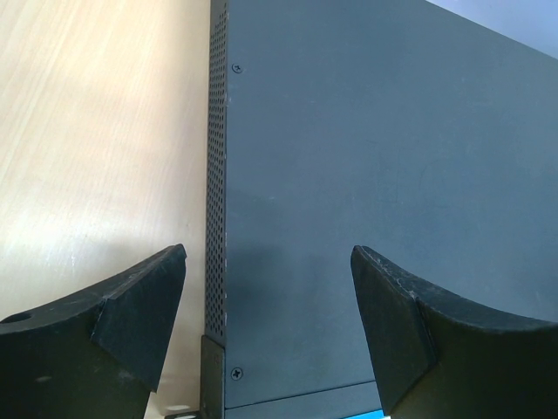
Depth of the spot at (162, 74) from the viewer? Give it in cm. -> The spot at (162, 74) lies at roughly 21.1 cm from the camera.
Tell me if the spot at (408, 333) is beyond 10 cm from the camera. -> No.
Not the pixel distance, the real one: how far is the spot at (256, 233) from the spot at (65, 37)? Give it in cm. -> The actual distance between the spot at (256, 233) and the spot at (65, 37) is close to 15.6 cm.
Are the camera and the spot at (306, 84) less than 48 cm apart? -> Yes.
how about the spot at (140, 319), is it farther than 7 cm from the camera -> Yes.
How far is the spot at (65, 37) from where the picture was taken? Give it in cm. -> The spot at (65, 37) has a depth from the camera of 19.1 cm.
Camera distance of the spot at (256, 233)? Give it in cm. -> The spot at (256, 233) sits 17.3 cm from the camera.
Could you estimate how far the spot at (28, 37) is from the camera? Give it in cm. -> The distance between the camera and the spot at (28, 37) comes out to 18.3 cm.
